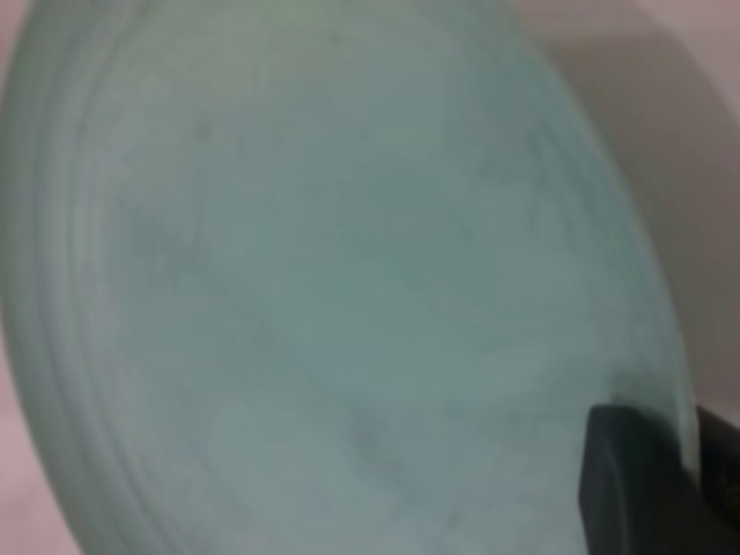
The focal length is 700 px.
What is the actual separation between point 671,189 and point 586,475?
0.059m

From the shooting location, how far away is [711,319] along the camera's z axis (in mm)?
137

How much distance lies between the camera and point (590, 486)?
0.387 feet

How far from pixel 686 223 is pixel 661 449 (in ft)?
0.164

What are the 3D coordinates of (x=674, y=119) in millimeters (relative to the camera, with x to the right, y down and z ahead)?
(60, -32, 138)

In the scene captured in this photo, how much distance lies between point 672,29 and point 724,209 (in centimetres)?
3.6

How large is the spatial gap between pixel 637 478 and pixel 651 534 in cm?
1.4

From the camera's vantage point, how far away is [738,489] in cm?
10.5

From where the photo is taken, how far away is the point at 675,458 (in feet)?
0.376

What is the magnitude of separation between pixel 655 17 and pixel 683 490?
0.300 feet

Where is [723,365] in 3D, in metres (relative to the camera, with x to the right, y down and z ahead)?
(0.069, 0.016, 0.136)

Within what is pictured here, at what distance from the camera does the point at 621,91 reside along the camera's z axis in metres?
0.144

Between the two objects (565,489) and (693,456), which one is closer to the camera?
(693,456)

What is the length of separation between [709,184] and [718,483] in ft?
0.188

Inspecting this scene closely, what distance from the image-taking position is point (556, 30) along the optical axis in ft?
0.493

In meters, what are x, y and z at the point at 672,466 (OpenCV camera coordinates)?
(0.045, 0.027, 0.104)

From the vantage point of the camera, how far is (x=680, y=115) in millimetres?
137

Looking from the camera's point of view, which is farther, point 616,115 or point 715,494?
point 616,115

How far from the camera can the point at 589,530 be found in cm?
11.8

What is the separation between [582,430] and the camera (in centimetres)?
14.4
